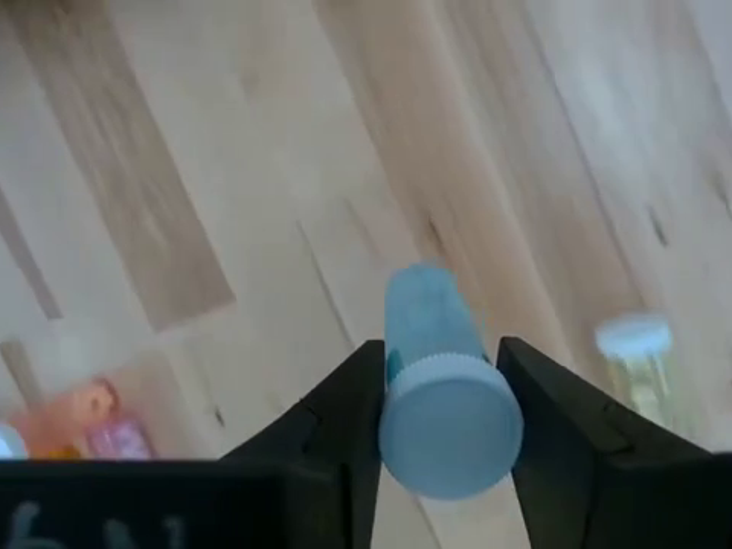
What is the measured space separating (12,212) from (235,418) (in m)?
0.149

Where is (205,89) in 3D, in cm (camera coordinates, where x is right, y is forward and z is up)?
(-7.0, 21.9, 8.1)

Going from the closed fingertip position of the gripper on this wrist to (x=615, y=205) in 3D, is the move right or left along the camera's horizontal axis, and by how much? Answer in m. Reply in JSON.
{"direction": "right", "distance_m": 0.085}

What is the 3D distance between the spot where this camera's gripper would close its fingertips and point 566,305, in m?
0.116

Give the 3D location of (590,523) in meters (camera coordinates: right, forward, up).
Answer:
(0.029, 0.062, -0.032)

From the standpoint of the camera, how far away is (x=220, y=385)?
0.239 meters

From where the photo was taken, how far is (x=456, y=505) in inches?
8.82

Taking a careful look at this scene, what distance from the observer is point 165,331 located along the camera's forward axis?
24.0 cm

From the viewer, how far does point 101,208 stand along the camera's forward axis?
0.238 m

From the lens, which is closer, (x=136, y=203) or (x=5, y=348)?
(x=136, y=203)

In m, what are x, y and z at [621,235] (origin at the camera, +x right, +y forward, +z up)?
(0.103, 0.194, 0.016)

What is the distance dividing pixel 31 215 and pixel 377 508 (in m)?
0.219

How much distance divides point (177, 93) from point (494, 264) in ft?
0.520

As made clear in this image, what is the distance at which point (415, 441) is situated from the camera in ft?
0.263

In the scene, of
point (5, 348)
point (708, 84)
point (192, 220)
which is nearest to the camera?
point (708, 84)

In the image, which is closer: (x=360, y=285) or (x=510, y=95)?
(x=510, y=95)

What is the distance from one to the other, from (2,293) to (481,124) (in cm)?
24.8

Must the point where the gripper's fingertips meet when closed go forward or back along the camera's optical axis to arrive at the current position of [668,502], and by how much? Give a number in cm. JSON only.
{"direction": "back", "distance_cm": 6.2}

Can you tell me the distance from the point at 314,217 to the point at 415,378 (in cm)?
14.8

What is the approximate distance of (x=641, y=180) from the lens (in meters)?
0.190

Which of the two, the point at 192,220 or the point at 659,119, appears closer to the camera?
the point at 659,119

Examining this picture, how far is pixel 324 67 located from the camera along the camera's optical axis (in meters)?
0.208

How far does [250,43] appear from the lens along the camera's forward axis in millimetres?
213

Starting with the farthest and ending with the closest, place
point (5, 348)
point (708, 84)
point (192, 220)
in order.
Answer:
point (5, 348), point (192, 220), point (708, 84)

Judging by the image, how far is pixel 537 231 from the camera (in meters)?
0.200

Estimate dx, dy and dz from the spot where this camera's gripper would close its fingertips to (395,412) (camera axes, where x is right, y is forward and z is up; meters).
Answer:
(-0.011, -0.029, -0.003)

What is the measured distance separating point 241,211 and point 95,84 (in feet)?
0.294
